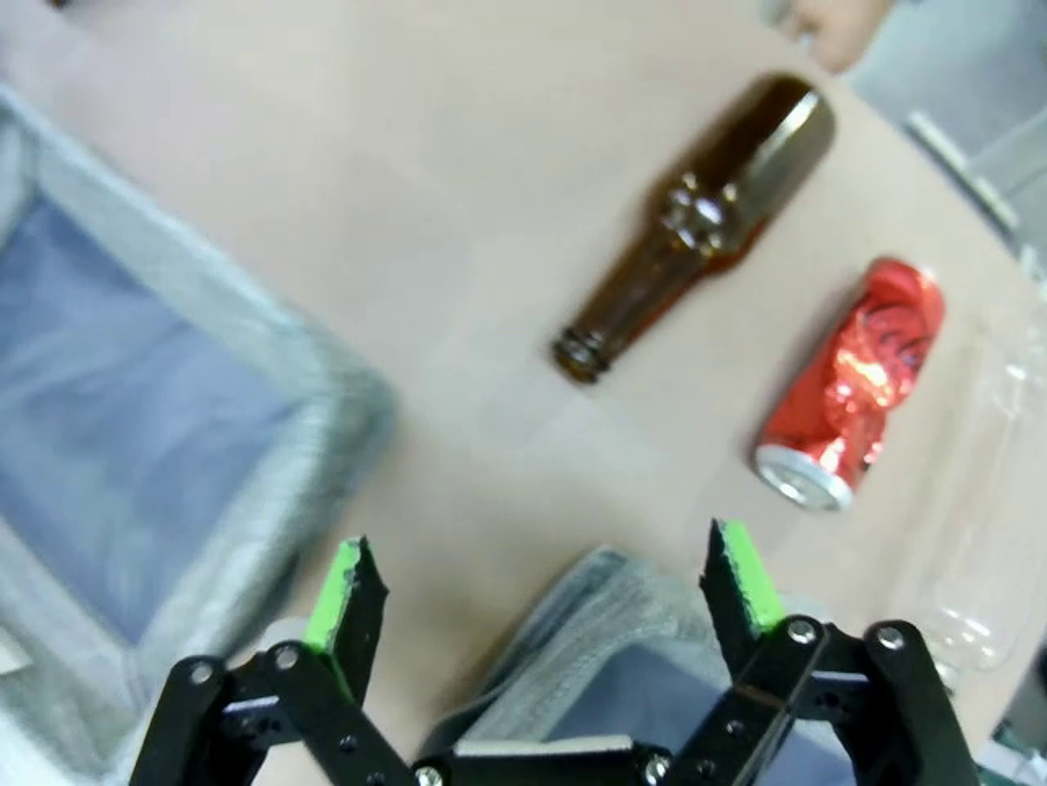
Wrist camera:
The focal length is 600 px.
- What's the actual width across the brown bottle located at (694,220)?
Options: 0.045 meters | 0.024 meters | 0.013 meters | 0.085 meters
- 0.045 meters
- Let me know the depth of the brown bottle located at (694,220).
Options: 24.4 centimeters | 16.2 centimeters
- 24.4 centimeters
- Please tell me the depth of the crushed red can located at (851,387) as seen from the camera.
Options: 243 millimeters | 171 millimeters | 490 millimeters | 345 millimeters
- 243 millimeters
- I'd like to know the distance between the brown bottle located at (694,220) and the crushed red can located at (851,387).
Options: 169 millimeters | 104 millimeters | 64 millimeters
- 104 millimeters
